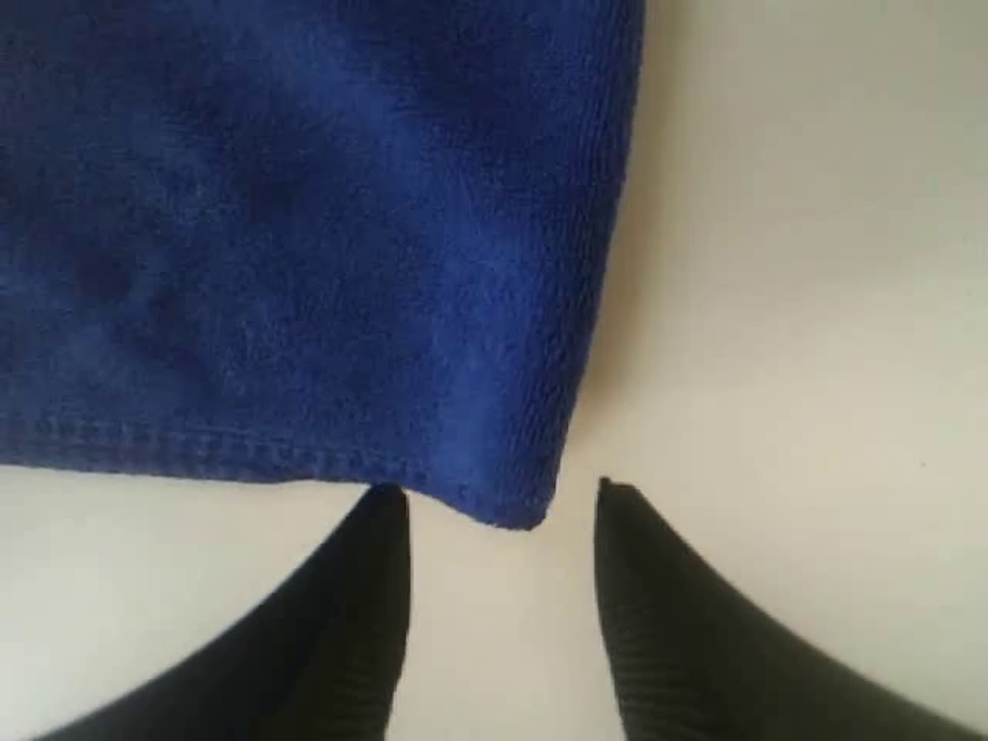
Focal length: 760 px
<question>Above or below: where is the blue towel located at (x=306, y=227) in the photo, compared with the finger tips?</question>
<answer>above</answer>
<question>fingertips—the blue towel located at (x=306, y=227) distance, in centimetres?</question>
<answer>6.7</answer>
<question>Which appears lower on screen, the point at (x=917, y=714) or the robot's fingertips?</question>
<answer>the point at (x=917, y=714)</answer>
